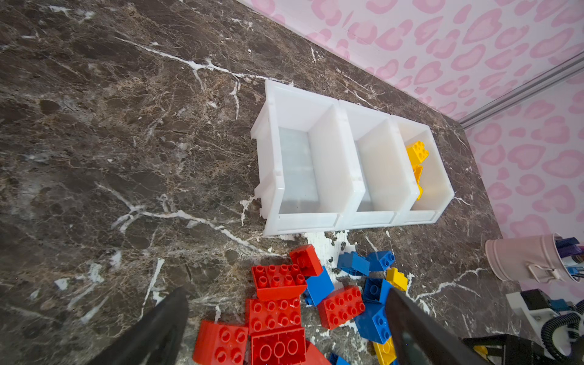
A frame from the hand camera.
forward reach from the gripper tips to the blue lego located at (353, 264) - 14.5 cm
finger-to-blue brick located at (372, 321) gap - 24.2 cm
the blue lego located at (353, 264) side-to-side offset from the gripper axis - 9.6 cm to the right
lateral correction for the yellow brick located at (396, 278) - right
tool tip to the yellow brick located at (396, 278) along axis - 16.9 cm
